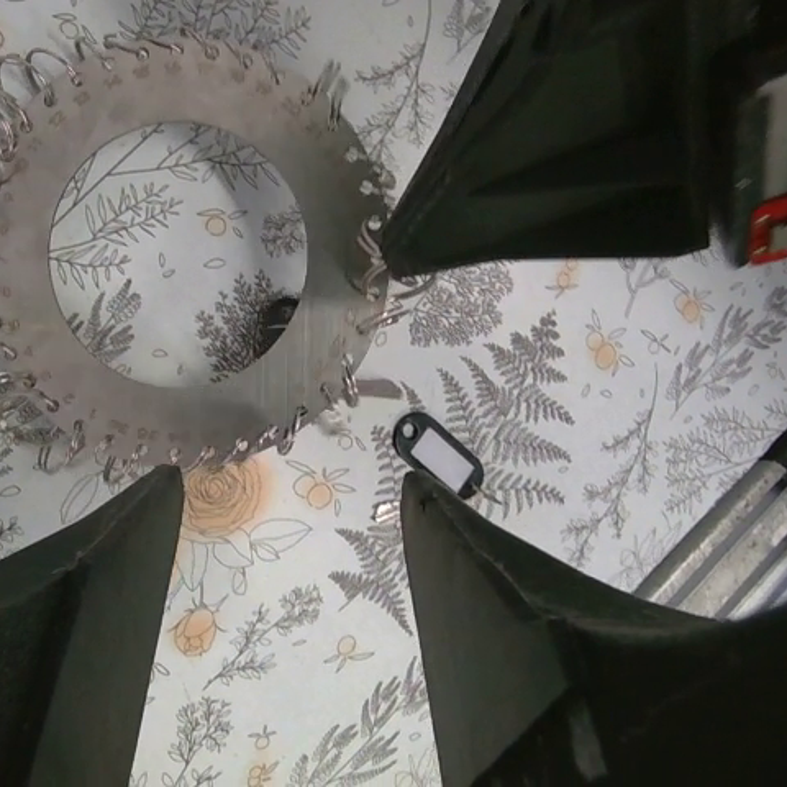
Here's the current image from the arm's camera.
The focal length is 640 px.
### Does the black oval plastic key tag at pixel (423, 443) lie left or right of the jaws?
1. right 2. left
1

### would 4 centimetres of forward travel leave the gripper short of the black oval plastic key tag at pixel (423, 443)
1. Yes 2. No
1

